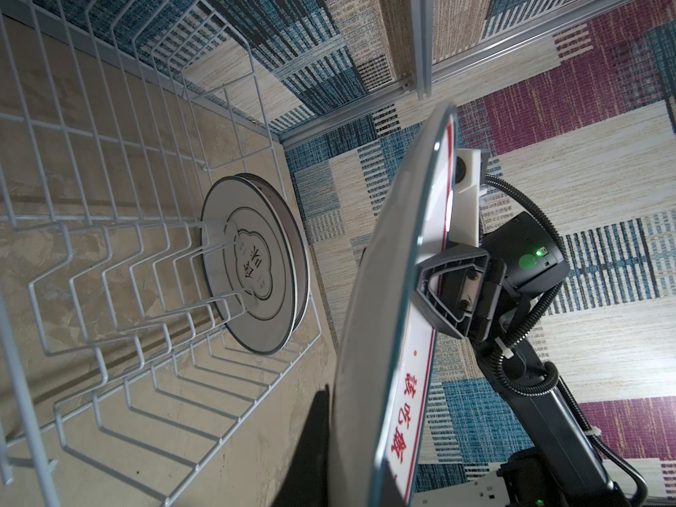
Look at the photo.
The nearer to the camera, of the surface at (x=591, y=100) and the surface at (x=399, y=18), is the surface at (x=399, y=18).
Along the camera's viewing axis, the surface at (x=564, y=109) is 58.5cm out.
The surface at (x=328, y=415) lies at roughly 7.4cm from the camera.
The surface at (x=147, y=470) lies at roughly 28.9cm from the camera.
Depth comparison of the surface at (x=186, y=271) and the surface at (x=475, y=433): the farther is the surface at (x=475, y=433).
